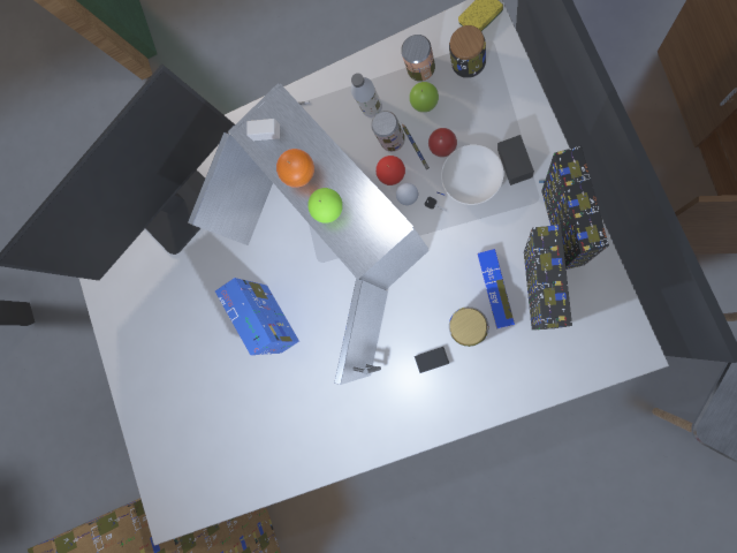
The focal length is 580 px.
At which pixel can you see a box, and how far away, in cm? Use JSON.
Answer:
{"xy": [495, 288], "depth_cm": 139.7}

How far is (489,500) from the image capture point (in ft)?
7.21

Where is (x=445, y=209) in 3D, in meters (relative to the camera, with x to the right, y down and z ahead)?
(0.193, -0.170, 1.474)

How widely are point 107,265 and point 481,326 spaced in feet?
3.24

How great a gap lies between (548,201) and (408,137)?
0.40 m

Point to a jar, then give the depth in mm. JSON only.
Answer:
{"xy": [469, 326], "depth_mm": 1287}

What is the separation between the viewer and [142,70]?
2637mm

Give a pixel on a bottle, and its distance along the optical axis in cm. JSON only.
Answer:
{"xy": [365, 95], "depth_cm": 141.9}

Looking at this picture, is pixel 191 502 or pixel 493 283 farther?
pixel 191 502

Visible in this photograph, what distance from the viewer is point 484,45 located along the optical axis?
1.40 meters

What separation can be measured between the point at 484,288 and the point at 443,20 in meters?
0.71

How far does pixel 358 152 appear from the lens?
154.1 cm

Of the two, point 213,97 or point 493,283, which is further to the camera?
point 213,97

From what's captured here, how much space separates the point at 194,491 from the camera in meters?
1.54

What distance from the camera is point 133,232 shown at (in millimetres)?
1530

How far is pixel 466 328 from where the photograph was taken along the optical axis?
4.225ft

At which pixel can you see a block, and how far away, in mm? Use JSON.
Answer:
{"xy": [263, 129], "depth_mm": 1231}

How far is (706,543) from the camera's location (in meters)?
2.04

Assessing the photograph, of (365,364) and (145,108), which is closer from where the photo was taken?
(145,108)

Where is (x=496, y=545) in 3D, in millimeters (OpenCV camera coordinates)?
(479, 1002, 2177)

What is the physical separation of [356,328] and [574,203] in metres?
0.50
